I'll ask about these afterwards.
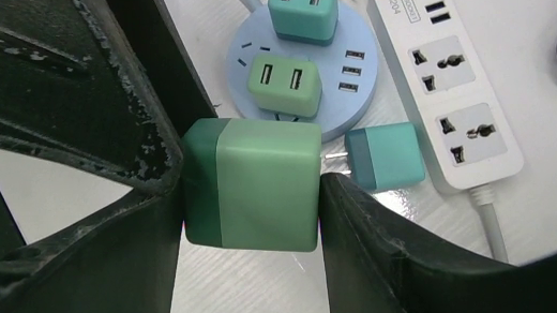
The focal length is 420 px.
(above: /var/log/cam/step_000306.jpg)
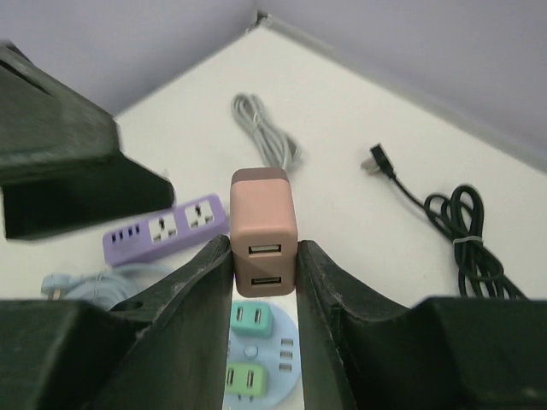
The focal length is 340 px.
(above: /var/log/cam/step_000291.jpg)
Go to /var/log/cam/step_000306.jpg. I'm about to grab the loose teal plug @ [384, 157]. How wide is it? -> About 45mm.
